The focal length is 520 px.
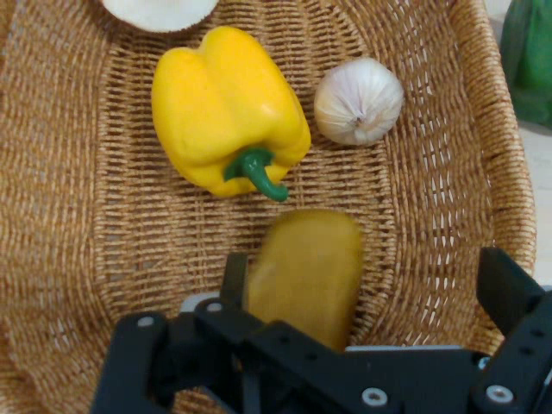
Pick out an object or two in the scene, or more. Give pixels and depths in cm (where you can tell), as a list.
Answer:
- garlic bulb (358,99): 27.9 cm
- potato (306,272): 26.2 cm
- yellow bell pepper (224,112): 24.9 cm
- pale mushroom (159,9)

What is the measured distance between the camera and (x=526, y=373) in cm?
10.1

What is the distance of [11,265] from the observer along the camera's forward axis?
10.32 inches

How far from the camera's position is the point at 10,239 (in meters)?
0.27

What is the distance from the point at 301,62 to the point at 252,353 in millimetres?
257

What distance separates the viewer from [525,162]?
23.6 cm

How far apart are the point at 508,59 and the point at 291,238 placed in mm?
168

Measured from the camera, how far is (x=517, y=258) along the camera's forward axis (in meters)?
0.22

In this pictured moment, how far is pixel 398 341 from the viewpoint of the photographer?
270 millimetres

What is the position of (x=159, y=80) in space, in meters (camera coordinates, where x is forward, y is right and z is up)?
(0.261, -0.058, 0.063)

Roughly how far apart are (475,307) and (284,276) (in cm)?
9.1

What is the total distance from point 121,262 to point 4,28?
0.14m

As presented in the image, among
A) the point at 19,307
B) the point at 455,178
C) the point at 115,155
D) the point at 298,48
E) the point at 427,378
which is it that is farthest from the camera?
the point at 298,48

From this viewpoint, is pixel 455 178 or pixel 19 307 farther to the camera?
pixel 455 178

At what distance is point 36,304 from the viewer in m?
0.27

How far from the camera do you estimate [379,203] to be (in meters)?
0.30

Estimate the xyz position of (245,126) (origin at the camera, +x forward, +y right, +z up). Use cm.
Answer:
(24.8, -1.5, 3.8)
